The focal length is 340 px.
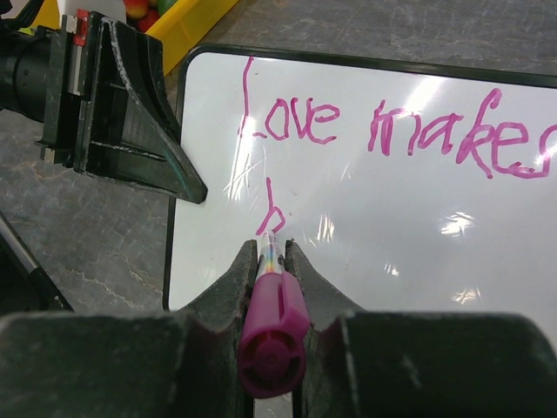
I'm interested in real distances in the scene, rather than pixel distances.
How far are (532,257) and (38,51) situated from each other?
0.317 meters

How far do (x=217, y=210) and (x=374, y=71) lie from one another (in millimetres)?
131

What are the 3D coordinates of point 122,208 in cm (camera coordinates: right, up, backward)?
(-16.8, 0.1, -36.7)

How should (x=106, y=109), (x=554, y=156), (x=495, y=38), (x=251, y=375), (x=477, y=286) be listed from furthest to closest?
(x=495, y=38) > (x=106, y=109) > (x=477, y=286) > (x=554, y=156) > (x=251, y=375)

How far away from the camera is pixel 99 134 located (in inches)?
8.86

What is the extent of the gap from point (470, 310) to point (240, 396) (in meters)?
0.163

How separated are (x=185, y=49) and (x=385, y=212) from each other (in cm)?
37.4

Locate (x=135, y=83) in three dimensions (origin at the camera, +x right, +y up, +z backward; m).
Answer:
(-0.091, 0.081, -0.218)

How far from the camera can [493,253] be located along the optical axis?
0.585 feet

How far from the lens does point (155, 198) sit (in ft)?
1.189

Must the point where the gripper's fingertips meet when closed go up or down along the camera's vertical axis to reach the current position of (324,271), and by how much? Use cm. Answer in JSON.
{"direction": "down", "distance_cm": 2.1}

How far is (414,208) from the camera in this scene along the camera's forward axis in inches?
7.42

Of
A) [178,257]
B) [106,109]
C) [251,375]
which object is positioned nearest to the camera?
[251,375]

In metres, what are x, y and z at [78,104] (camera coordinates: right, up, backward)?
(-0.130, 0.068, -0.220)

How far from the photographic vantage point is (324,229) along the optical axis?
0.209 m

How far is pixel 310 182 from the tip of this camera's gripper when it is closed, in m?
0.072

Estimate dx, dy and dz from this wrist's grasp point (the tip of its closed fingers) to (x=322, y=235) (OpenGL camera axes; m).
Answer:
(0.030, 0.002, -0.061)

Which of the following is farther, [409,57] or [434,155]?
[409,57]

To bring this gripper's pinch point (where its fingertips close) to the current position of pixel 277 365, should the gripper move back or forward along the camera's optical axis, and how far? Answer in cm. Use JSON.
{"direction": "back", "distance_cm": 7.7}

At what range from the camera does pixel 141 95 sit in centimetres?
22.0

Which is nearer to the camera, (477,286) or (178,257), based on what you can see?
(477,286)

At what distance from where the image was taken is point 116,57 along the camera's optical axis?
20.7 cm

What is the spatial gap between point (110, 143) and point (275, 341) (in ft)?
0.690

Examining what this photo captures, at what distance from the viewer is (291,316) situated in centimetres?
7.4

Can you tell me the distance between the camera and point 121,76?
0.210 m

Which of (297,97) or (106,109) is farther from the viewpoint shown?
(106,109)

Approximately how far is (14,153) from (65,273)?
0.213 metres
